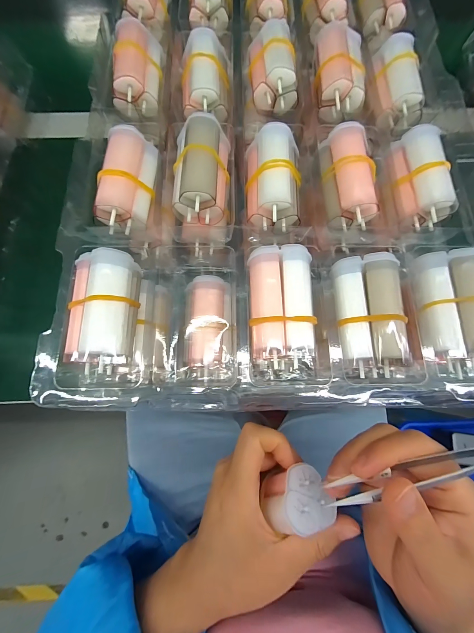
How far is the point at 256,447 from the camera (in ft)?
0.560

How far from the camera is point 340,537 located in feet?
0.539

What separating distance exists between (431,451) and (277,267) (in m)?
0.132

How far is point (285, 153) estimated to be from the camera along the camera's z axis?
18.0 cm

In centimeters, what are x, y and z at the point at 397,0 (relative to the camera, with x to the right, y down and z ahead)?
(13.3, -26.2, 21.8)

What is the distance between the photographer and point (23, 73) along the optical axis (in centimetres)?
28.7

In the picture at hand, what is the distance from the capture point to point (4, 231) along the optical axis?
264 mm

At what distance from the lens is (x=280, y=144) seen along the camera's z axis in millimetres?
178

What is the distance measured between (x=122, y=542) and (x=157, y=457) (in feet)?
0.435

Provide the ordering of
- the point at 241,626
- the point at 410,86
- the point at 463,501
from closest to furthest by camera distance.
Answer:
the point at 463,501 < the point at 241,626 < the point at 410,86

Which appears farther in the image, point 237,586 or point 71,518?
point 71,518

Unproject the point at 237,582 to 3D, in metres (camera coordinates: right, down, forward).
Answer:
(0.001, 0.161, 0.160)

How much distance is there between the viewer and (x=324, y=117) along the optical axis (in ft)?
0.693

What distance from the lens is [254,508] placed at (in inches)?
6.45

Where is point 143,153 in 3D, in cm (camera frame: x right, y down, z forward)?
(-6.5, -11.4, 18.5)

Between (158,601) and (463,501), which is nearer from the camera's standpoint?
(463,501)

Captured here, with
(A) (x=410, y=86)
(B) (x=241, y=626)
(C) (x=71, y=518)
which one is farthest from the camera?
(C) (x=71, y=518)

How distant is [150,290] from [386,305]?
156mm

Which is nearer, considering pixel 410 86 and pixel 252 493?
pixel 252 493

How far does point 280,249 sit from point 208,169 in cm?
7.4

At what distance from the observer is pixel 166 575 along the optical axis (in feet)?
0.630

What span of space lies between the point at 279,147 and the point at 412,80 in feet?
0.404

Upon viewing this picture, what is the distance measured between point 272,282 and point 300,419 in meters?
0.369
